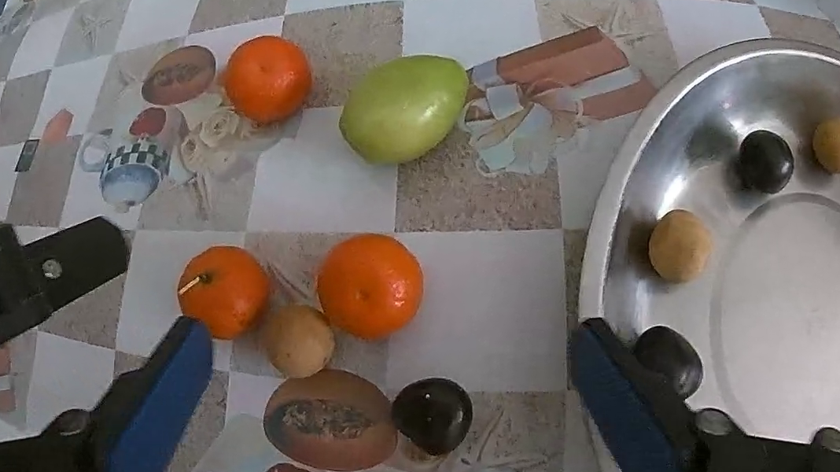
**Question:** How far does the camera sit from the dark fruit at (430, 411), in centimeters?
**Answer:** 14.5 centimeters.

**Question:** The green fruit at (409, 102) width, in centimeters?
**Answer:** 5.2 centimeters.

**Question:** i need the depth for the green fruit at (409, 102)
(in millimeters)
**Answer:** 177 millimeters.

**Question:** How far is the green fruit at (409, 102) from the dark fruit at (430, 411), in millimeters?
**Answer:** 110 millimeters.

